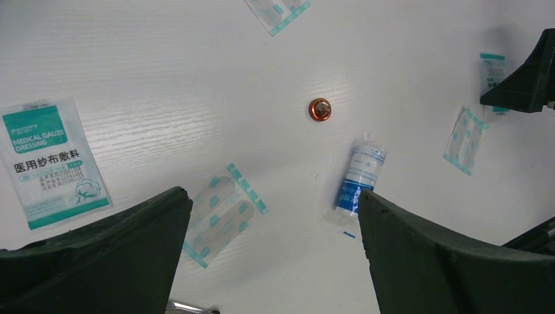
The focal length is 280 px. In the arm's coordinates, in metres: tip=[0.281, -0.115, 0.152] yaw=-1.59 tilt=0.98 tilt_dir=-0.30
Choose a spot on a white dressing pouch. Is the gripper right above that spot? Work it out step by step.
White dressing pouch: at (45, 150)
Where the gripper would land: (223, 181)
Gap right in the picture ≈ -0.146 m
Gap up in the picture ≈ 0.027 m
Picture right, in the arm's axes = (cos(yaw), sin(yaw)) = (cos(-1.59), sin(-1.59)) = (-0.019, -1.000)
Picture up, in the arm's axes = (-sin(yaw), cos(yaw)) = (1.000, -0.019)
Move = gap right · picture right + gap up · picture up = -0.146 · (-0.019, -1.000) + 0.027 · (1.000, -0.019) = (0.030, 0.145) m
Target = tip + move = (0.281, -0.115) + (0.030, 0.145) = (0.311, 0.030) m
Distance to move = √(0.030² + 0.145²) = 0.148 m
Lined up (within 0.02 m)? 0.148 ≥ 0.02, so no
